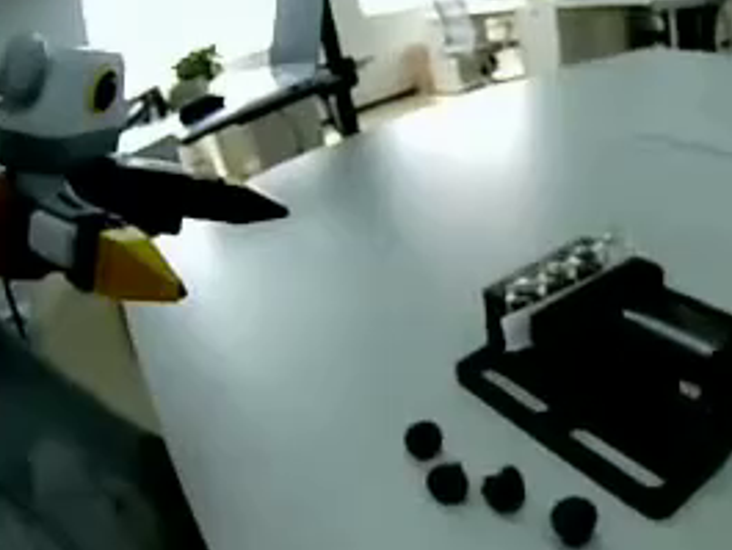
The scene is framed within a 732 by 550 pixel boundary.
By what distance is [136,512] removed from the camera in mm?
310

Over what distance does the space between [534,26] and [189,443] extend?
4.343m

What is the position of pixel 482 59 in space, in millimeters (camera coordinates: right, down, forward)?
(861, -1811, 4633)

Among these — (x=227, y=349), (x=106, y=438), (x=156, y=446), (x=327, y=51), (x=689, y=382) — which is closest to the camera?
(x=689, y=382)

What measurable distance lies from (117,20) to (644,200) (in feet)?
14.542

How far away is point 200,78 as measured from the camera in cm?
323.2

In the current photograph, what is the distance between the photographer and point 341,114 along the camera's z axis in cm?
114.7

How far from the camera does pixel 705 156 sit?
1.723 feet

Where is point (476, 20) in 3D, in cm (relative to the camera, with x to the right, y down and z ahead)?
(77.7, -212.7, 453.6)

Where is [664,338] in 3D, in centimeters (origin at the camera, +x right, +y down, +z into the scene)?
(13.5, 2.8, 24.2)

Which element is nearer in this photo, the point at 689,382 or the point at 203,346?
the point at 689,382

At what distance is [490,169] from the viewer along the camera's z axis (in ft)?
2.043

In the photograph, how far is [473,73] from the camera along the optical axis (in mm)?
4706

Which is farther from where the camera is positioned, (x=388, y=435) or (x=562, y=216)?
(x=562, y=216)

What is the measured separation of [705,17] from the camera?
3724mm

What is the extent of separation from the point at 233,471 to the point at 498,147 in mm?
514

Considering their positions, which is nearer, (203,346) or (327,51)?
(203,346)

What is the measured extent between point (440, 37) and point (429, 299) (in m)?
5.008

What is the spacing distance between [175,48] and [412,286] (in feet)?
14.168

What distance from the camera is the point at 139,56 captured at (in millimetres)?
3995

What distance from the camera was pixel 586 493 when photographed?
0.225 m

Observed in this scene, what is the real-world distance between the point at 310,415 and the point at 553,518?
0.167 meters

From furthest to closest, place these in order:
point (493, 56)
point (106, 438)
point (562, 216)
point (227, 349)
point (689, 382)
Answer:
point (493, 56)
point (562, 216)
point (227, 349)
point (106, 438)
point (689, 382)
